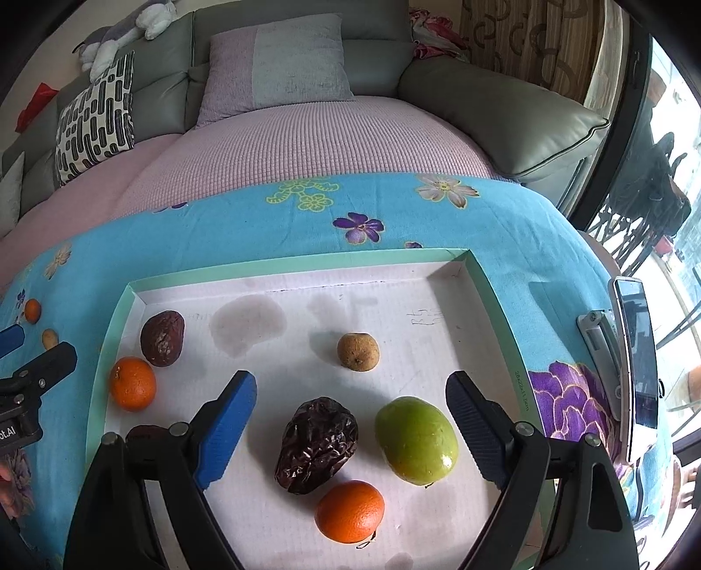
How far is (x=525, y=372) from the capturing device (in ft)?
0.44

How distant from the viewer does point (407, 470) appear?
107 millimetres

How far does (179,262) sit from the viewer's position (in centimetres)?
22.3

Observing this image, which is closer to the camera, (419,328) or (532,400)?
(532,400)

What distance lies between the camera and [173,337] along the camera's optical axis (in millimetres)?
152

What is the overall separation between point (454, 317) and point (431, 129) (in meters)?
0.40

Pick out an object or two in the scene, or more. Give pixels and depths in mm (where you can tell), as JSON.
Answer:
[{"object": "phone", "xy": [636, 351]}, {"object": "dark avocado", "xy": [161, 336], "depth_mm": 145}, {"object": "small brown fruit", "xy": [358, 351], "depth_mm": 154}, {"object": "shallow green-rimmed tray", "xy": [285, 261], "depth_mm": 186}, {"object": "wrinkled dark fruit", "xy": [318, 444], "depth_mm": 113}, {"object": "green mango", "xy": [417, 441], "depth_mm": 109}]

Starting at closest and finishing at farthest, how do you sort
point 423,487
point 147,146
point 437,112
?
point 423,487
point 437,112
point 147,146

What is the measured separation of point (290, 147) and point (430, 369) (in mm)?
367

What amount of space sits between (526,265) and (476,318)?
101 millimetres

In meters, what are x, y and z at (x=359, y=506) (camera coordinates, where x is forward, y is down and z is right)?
(0.095, 0.092, 0.005)

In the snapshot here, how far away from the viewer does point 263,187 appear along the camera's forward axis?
0.957 ft

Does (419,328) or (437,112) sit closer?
(419,328)

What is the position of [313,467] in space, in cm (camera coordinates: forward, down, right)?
(11.5, 8.2, -1.8)

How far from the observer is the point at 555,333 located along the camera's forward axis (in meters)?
0.18

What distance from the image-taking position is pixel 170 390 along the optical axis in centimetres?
15.1

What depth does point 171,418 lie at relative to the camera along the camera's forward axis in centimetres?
14.0

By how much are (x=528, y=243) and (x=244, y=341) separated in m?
0.29
